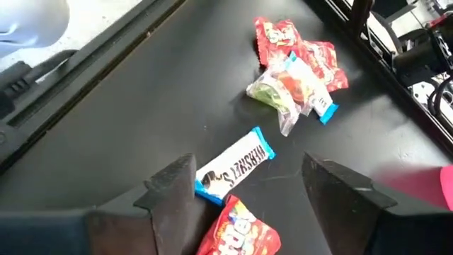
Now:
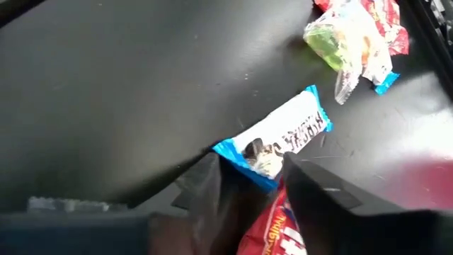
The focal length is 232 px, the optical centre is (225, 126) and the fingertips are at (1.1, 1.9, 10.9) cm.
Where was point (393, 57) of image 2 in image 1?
[333, 92]
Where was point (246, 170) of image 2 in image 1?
[202, 192]
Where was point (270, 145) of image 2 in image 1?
[221, 174]
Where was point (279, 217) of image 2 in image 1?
[224, 221]
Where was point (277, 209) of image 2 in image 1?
[223, 216]
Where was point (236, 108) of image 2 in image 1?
[198, 150]
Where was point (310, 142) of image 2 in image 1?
[256, 169]
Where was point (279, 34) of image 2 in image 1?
[231, 91]
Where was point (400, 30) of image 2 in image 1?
[336, 71]
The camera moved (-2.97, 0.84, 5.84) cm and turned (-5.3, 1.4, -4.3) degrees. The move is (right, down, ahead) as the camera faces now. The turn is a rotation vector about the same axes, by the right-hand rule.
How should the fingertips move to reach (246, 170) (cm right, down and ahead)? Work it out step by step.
Same point in image 1: (202, 192)
Lens distortion: small
With the camera's turn undone = (202, 192) rotated by (5.3, -1.4, 4.3) degrees = (193, 167)
Shift in x = 193 - 246 = -53 px
Pixels from centre = 193 - 225 = -32 px
Depth = (focal length * move right - pixels from centre * move ahead) / shift = (232 * (-2.97) - (-32) * 5.84) / (-53) = (-689.04 - (-186.88)) / (-53) = -502.16 / (-53) = 9.5 cm
Right of the camera = (x - centre x) * depth / focal length = (246 - 225) * 9.5 / 232 = 0.9 cm
Down from the camera = (y - centre y) * depth / focal length = (170 - 126) * 9.5 / 232 = 1.8 cm
From the fingertips = (right, down, depth) - fingertips = (0.9, 1.8, 9.5) - (1.1, 1.9, 10.9) = (-0.2, -0.1, -1.4) cm
Would closing now pinch that exact spot? yes
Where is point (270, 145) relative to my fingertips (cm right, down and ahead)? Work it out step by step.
Same point in image 1: (221, 174)
Lens distortion: small
With the camera's turn undone = (221, 174) rotated by (5.3, -1.4, 4.3) degrees = (213, 151)
Shift in x = 213 - 270 = -57 px
Pixels from centre = 213 - 225 = -12 px
Depth = (focal length * move right - pixels from centre * move ahead) / shift = (232 * (-2.97) - (-12) * 5.84) / (-57) = (-689.04 - (-70.08)) / (-57) = -618.96 / (-57) = 10.9 cm
Right of the camera = (x - centre x) * depth / focal length = (270 - 225) * 10.9 / 232 = 2.1 cm
Down from the camera = (y - centre y) * depth / focal length = (145 - 126) * 10.9 / 232 = 0.9 cm
From the fingertips = (right, down, depth) - fingertips = (2.1, 0.9, 10.9) - (1.1, 1.9, 10.9) = (1.0, -1.0, 0.0) cm
Would closing now pinch that exact spot? yes
